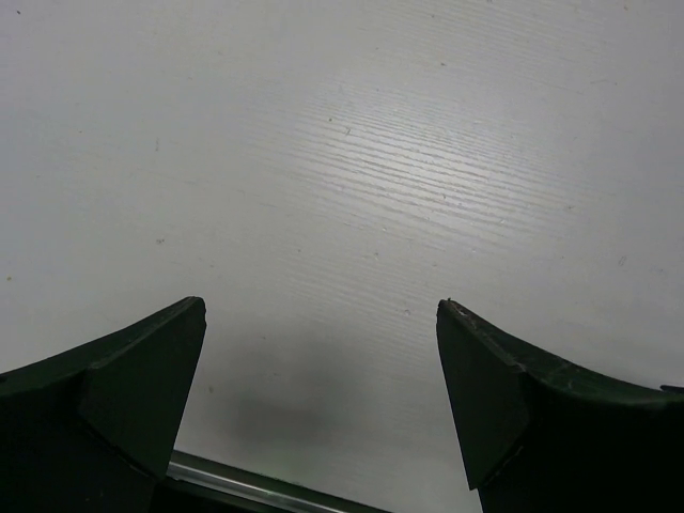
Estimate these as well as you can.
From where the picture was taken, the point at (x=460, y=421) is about 12.1 cm away.
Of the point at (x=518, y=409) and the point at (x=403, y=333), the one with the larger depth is the point at (x=403, y=333).
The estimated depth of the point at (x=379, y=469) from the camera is 27.9 cm.
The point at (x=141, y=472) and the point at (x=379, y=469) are 21.2 cm apart.
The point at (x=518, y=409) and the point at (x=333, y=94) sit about 23.8 cm from each other.
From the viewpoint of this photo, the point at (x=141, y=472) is 10.3 cm away.
